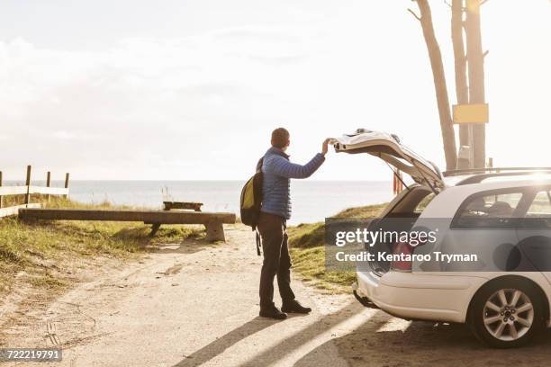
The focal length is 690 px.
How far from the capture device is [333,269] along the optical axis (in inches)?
471

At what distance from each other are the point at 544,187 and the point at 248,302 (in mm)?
4299

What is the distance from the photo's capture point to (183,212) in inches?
672

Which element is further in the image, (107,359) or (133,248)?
(133,248)

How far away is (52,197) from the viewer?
22.3 metres

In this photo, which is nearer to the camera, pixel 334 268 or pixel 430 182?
pixel 430 182

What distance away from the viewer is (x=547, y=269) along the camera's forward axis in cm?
636

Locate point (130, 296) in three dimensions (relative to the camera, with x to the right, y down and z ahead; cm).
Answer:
(-205, 160, 979)

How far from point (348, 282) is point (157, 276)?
3.34 meters

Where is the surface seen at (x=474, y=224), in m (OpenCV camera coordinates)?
(1.83, 0.38, 6.39)

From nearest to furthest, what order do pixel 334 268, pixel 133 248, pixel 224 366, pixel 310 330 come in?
pixel 224 366 < pixel 310 330 < pixel 334 268 < pixel 133 248

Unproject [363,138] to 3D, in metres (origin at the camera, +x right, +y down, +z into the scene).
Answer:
(0.87, -0.44, 6.86)

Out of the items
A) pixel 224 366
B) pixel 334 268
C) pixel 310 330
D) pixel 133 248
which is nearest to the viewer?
pixel 224 366

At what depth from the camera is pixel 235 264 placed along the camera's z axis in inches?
539

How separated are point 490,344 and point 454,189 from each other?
146cm

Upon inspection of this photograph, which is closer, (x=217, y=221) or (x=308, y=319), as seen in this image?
(x=308, y=319)

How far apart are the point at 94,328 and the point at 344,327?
2742mm

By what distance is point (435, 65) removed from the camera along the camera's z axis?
15391 mm

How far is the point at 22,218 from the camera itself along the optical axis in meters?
16.9

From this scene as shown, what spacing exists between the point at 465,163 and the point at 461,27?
3521 millimetres

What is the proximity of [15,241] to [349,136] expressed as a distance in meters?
7.70

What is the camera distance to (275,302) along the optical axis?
30.8 feet

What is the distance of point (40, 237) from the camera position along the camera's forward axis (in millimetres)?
13852
